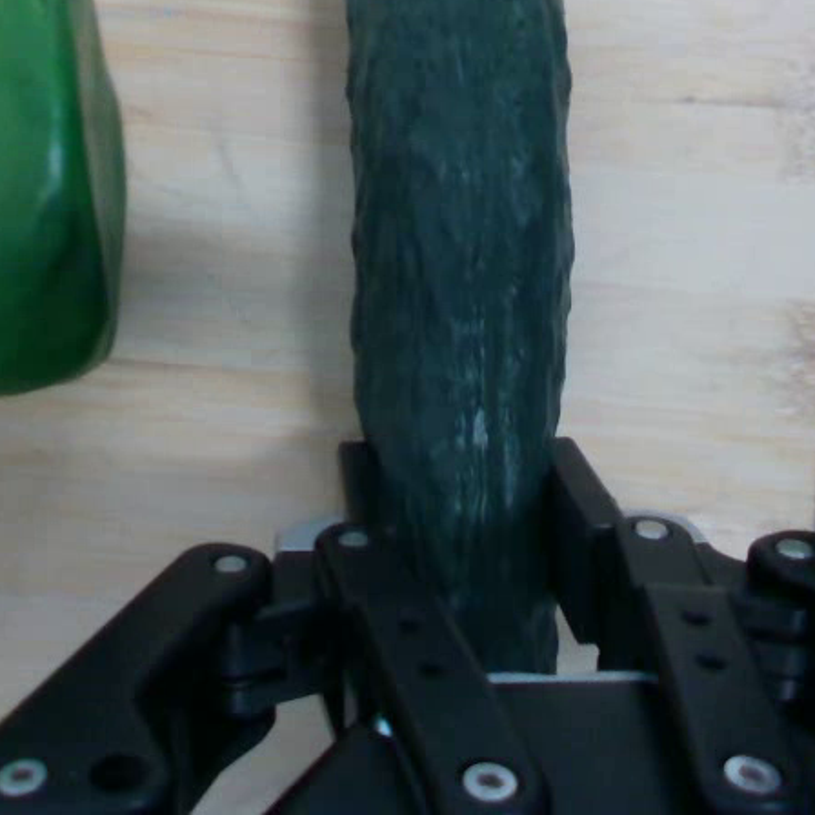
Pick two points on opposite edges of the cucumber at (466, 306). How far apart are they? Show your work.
True span ≈ 3.6 cm
Edges: (354, 309), (571, 304)
Span in the image = √((571 − 354)² + (309 − 304)²) = 217 px
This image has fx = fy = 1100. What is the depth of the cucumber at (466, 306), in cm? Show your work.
Depth = focal length × true span / span in the image = 1100 × 3.6 / 217 = 18.2 cm
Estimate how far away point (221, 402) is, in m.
0.212
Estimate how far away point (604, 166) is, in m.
0.216
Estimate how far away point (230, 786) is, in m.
0.208
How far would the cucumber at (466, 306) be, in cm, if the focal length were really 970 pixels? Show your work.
Depth = focal length × true span / span in the image = 970 × 3.6 / 217 = 16.1 cm
